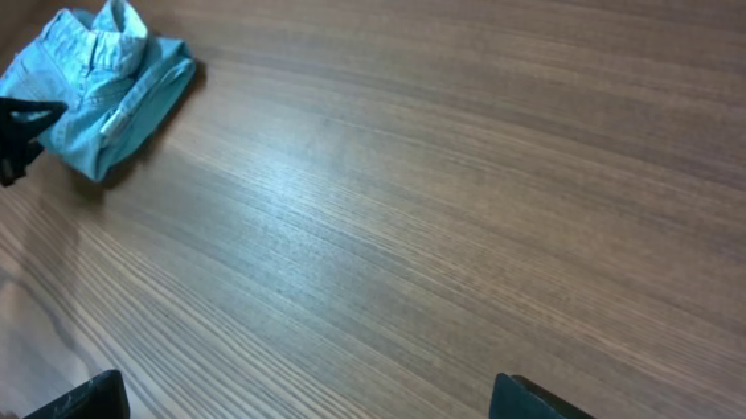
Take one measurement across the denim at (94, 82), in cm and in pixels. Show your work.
True span ~ 18.5 cm
Edge pixels: (39, 142), (146, 28)
Span in pixels = sqrt((146 - 39)**2 + (142 - 28)**2) = 156 px
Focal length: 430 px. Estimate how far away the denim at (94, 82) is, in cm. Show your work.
Distance = focal length * true span / span in pixels = 430 * 18.5 / 156 = 51.0 cm
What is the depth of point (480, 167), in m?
0.377
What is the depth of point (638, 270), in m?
0.312
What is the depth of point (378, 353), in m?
0.353
